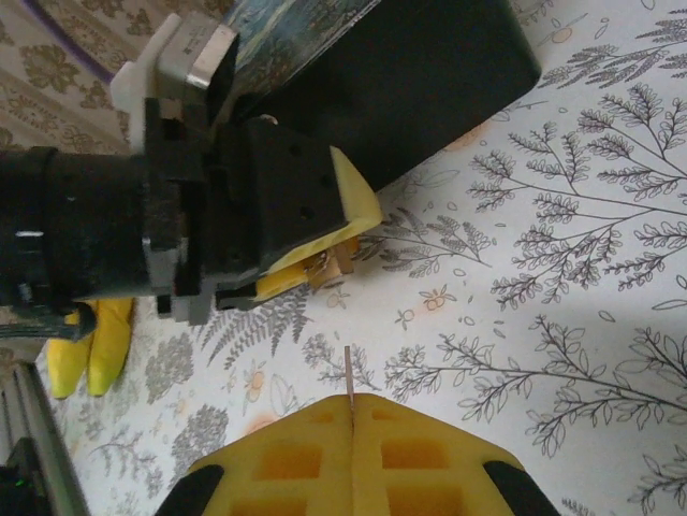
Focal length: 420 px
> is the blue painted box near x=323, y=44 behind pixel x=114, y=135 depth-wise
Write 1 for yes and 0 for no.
0
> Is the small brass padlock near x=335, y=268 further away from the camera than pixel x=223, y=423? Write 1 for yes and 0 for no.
0
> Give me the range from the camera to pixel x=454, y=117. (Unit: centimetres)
Depth: 21.4 cm.
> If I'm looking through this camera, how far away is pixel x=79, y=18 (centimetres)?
I'd say 61.7 cm.
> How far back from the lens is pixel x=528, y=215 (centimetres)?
It's about 17.8 cm away.
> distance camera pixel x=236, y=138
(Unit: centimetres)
It's 16.6 cm away.
